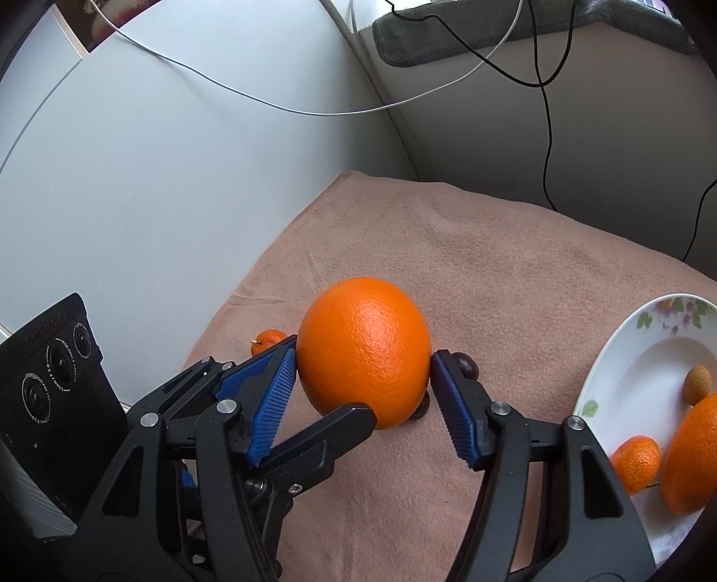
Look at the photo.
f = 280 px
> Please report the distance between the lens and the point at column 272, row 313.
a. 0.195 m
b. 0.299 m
b
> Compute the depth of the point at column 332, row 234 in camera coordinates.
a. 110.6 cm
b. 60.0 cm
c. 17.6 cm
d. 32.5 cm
d
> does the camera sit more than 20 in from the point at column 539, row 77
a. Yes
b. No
b
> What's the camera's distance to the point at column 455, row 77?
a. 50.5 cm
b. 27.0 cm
b
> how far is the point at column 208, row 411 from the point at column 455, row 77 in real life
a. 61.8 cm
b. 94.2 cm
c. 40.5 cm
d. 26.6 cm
c
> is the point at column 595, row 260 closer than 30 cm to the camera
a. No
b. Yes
b
